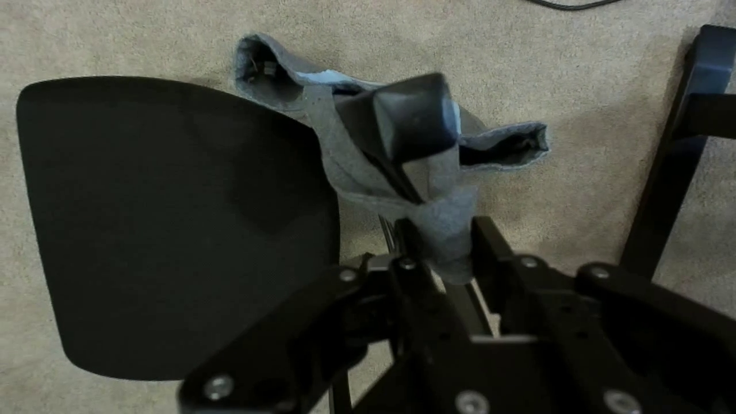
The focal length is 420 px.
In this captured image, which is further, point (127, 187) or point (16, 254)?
point (16, 254)

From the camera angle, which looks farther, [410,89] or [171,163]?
[171,163]

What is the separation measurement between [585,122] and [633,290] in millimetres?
997

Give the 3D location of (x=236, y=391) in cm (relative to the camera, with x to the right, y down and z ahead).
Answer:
(-2.6, 3.5, 8.1)

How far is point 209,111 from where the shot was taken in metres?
0.566

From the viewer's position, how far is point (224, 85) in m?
0.991

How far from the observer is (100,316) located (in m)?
0.621

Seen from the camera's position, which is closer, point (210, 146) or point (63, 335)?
point (210, 146)

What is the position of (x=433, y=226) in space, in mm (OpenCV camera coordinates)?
(23, 7, 152)

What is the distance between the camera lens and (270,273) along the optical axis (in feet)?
1.999

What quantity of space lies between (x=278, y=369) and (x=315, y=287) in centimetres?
3.2

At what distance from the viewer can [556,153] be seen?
100.6 centimetres

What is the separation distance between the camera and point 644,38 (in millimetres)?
929

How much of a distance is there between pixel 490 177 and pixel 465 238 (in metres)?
0.911

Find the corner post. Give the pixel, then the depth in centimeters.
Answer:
[419, 117], 13.1 centimeters

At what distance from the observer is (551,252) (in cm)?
107.5

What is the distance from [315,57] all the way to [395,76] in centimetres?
18.9

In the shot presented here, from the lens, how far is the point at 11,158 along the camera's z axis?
1.057 meters
